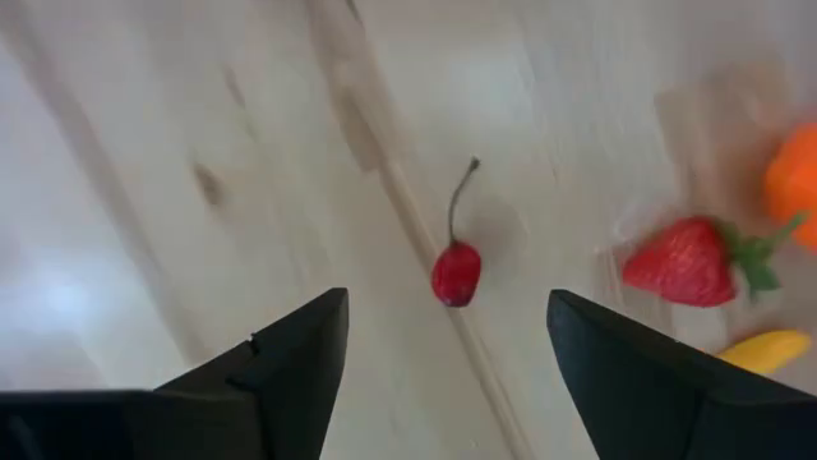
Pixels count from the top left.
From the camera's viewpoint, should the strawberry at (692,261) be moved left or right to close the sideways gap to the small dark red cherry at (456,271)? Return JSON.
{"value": "left"}
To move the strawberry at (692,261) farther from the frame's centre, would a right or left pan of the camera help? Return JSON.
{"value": "left"}
